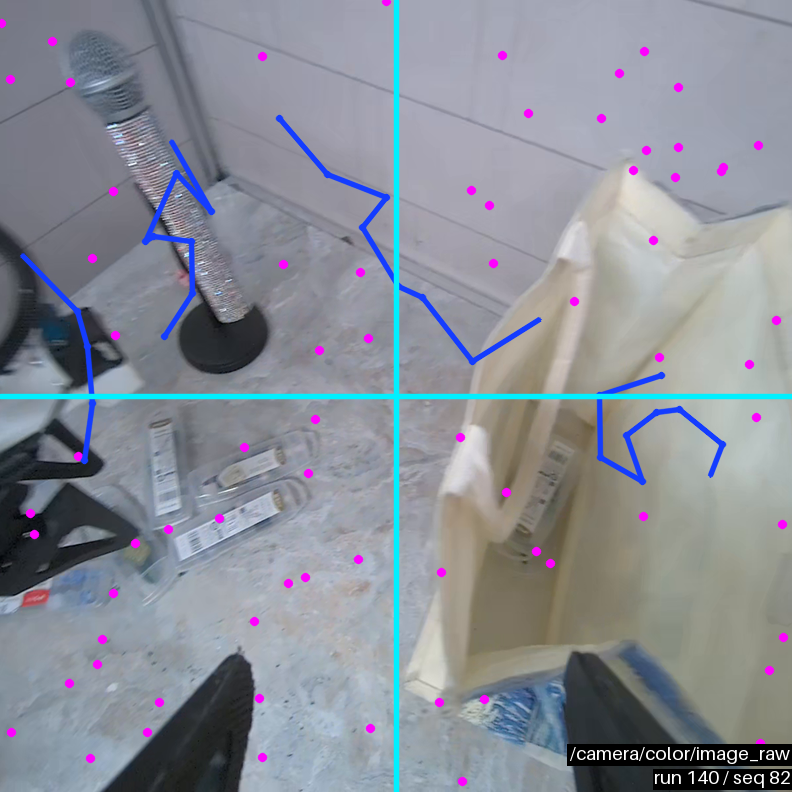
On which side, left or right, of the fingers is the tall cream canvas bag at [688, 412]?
Right.
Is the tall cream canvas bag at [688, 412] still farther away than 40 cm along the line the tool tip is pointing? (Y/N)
N.
